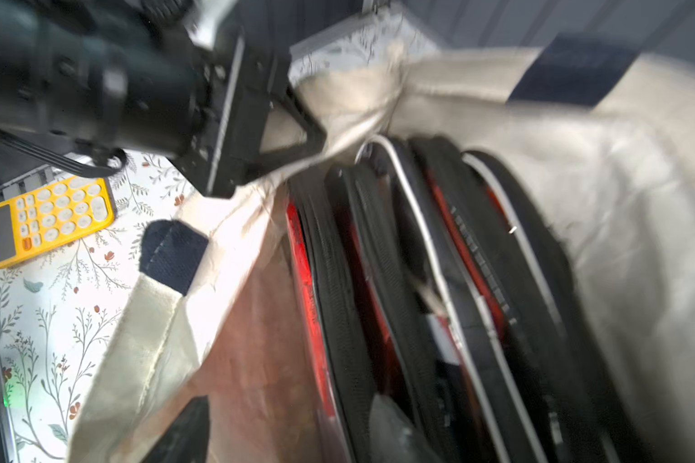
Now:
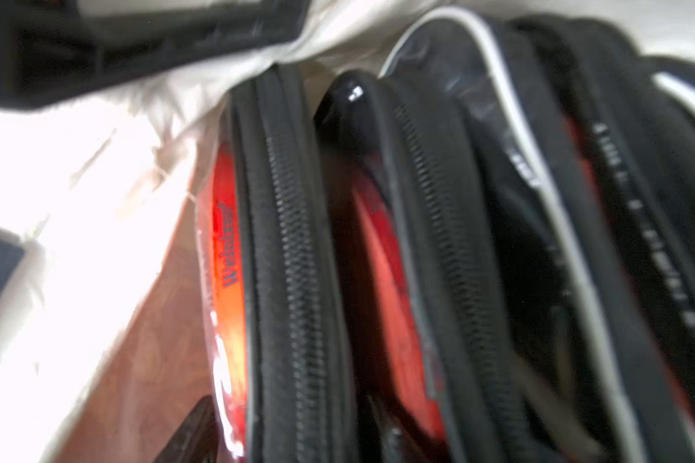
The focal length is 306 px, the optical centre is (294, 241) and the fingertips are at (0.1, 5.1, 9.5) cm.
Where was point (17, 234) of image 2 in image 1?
[206, 234]
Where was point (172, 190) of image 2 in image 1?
[265, 215]
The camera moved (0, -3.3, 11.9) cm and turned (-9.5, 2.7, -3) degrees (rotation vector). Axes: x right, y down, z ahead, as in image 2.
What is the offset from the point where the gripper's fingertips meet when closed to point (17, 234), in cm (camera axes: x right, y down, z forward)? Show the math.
Match in image 1: (206, 234)
Lens distortion: small
Without the rotation = (206, 234) rotated by (9.5, -2.7, 3) degrees = (190, 177)
Disparity in x = 190 - 17 = 173 px
Pixels from centre = 190 - 294 = -104 px
Depth = (focal length * move right - pixels from centre * move ahead) / disparity = (306 * 0 - (-104) * 11.9) / 173 = (0 - (-1237.6)) / 173 = 1237.6 / 173 = 7.2 cm
Right of the camera = (x - centre x) * depth / focal length = (17 - 294) * 7.2 / 306 = -6.5 cm
Down from the camera = (y - centre y) * depth / focal length = (234 - 241) * 7.2 / 306 = -0.2 cm
Offset = (right, down, depth) - fingertips = (-6.5, -0.2, 7.2) - (0.1, 5.1, 9.5) = (-6.6, -5.3, -2.3) cm
Between the fingers? no
